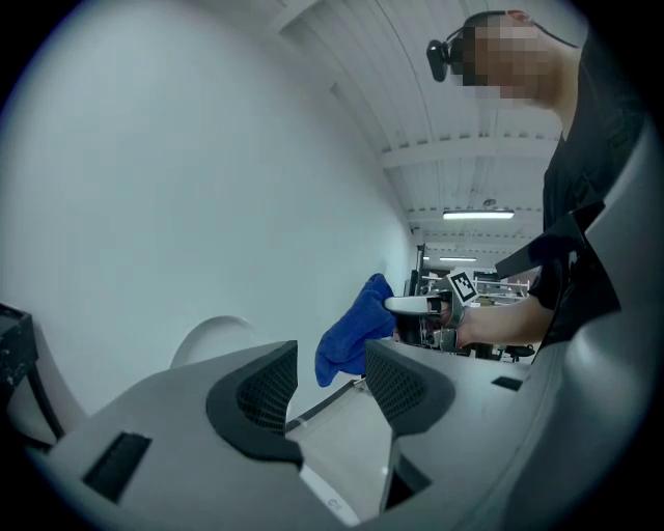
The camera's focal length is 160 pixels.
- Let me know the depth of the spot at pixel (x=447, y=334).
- 19 cm
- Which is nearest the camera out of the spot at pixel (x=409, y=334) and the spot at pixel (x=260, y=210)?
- The spot at pixel (x=409, y=334)
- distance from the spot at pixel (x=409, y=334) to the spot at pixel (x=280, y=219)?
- 57 cm
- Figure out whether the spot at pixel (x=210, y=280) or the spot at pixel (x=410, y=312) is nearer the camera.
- The spot at pixel (x=410, y=312)
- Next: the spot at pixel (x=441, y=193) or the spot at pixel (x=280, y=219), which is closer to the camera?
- The spot at pixel (x=280, y=219)
